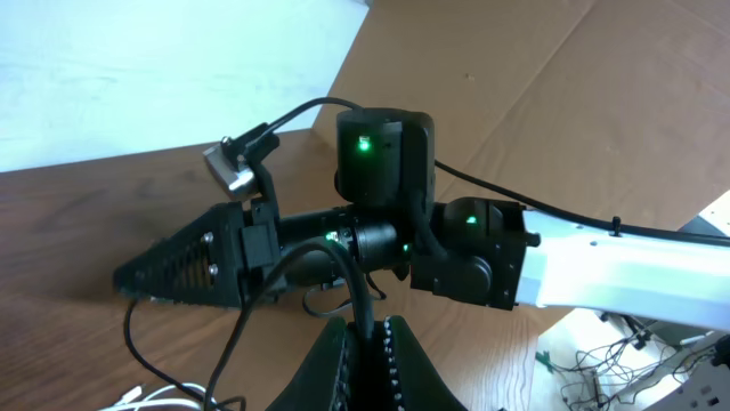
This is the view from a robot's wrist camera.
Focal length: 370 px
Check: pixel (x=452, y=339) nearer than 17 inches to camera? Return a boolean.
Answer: False
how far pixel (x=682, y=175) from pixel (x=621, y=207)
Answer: I get 4.6 inches.
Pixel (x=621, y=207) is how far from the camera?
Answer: Its depth is about 30.1 inches.
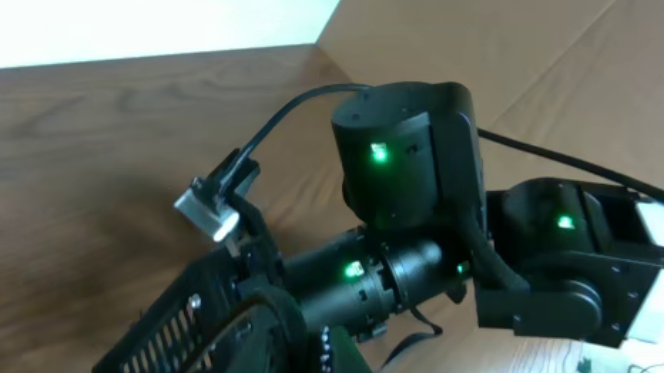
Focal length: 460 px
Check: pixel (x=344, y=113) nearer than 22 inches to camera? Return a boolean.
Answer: True
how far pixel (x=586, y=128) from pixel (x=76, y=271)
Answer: I get 31.6 inches.
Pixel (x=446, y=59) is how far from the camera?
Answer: Its depth is about 35.7 inches.
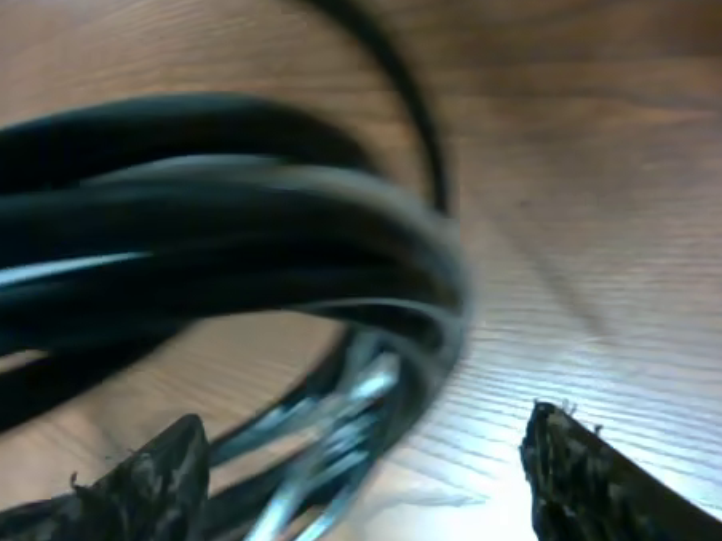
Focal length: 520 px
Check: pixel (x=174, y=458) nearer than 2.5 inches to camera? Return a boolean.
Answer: False
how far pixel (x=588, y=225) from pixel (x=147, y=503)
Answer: I get 8.1 inches.
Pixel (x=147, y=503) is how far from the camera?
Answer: Its depth is about 3.2 inches.
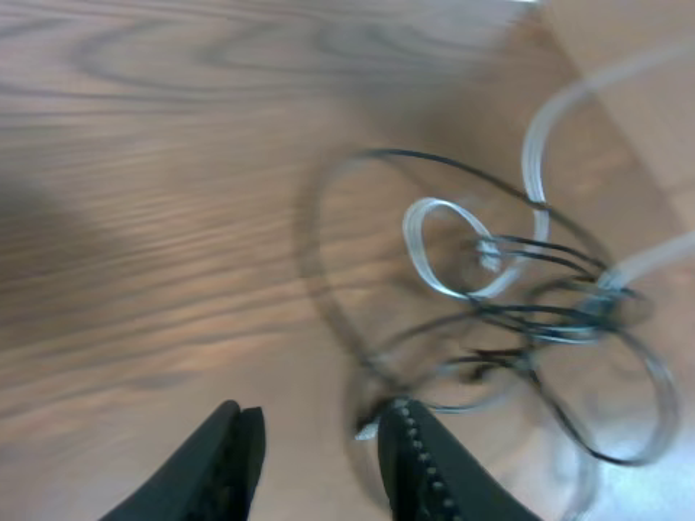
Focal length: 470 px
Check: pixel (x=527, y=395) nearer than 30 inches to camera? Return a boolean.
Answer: True
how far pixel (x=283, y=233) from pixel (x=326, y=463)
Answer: I get 6.7 inches.
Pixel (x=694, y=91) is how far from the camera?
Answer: Its depth is about 28.7 inches.
